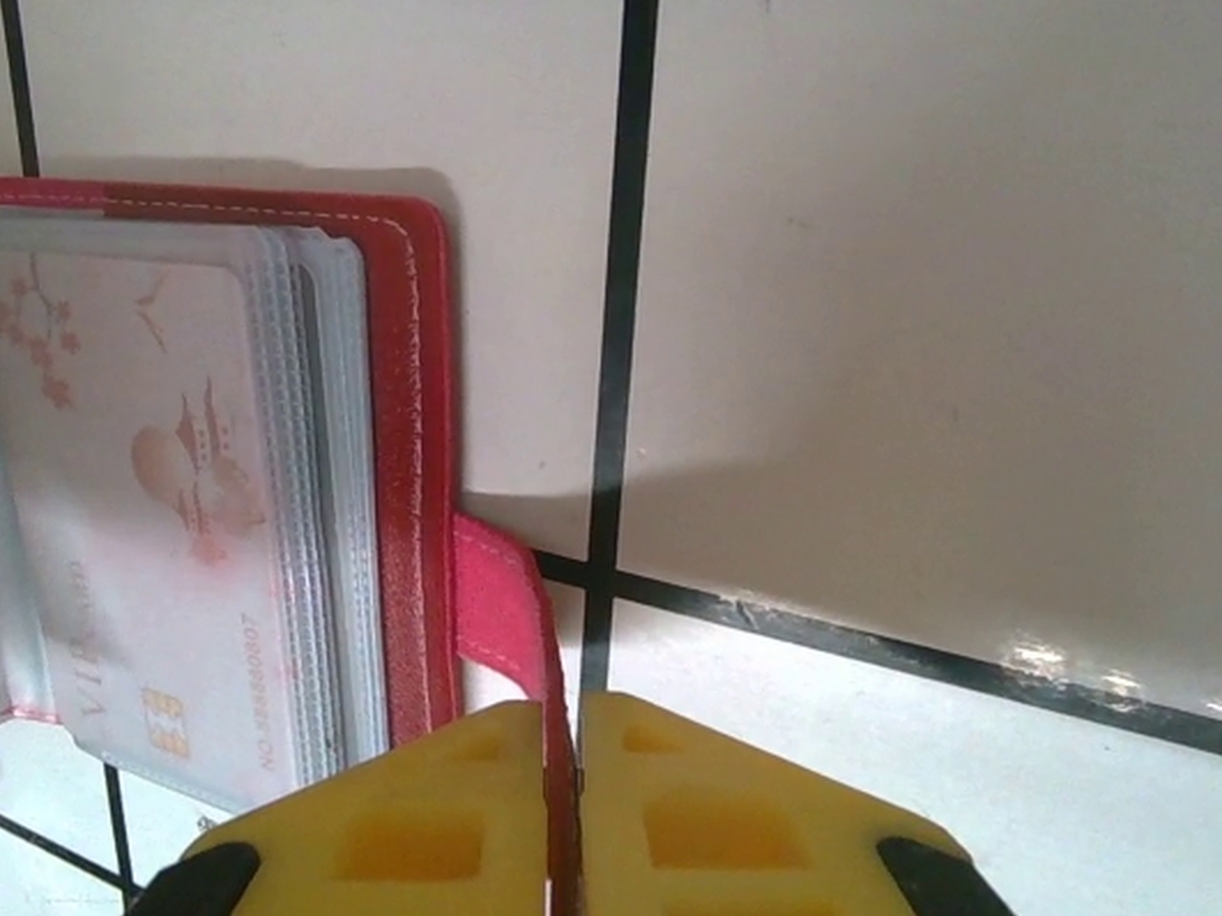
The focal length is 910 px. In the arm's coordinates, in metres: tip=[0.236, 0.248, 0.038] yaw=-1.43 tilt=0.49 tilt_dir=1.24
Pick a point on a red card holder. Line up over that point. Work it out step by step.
Red card holder: pixel (463, 592)
Where the gripper would land: (653, 629)
Gap right in the picture ≈ -0.026 m
Gap up in the picture ≈ 0.002 m
Picture right, in the arm's axes = (cos(yaw), sin(yaw)) = (cos(-1.43), sin(-1.43)) = (0.140, -0.990)
Picture up, in the arm's axes = (-sin(yaw), cos(yaw)) = (0.990, 0.140)
Move = gap right × picture right + gap up × picture up = -0.026 × (0.140, -0.990) + 0.002 × (0.990, 0.140) = (-0.002, 0.026) m
Target = tip + move = (0.236, 0.248) + (-0.002, 0.026) = (0.234, 0.274) m
Length of the move = √((-0.002)² + 0.026²) = 0.026 m
Lined up to begin with (within 0.02 m)? 0.026 ≥ 0.02, so no
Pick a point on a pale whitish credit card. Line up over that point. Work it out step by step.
Pale whitish credit card: pixel (116, 355)
Where the gripper would land: (653, 629)
Gap right in the picture ≈ -0.076 m
Gap up in the picture ≈ 0.034 m
Picture right, in the arm's axes = (cos(yaw), sin(yaw)) = (cos(-1.43), sin(-1.43)) = (0.140, -0.990)
Picture up, in the arm's axes = (-sin(yaw), cos(yaw)) = (0.990, 0.140)
Move = gap right × picture right + gap up × picture up = -0.076 × (0.140, -0.990) + 0.034 × (0.990, 0.140) = (0.023, 0.080) m
Target = tip + move = (0.236, 0.248) + (0.023, 0.080) = (0.259, 0.328) m
Length of the move = √(0.023² + 0.080²) = 0.083 m
Lined up to begin with (within 0.02 m)? 0.083 ≥ 0.02, so no
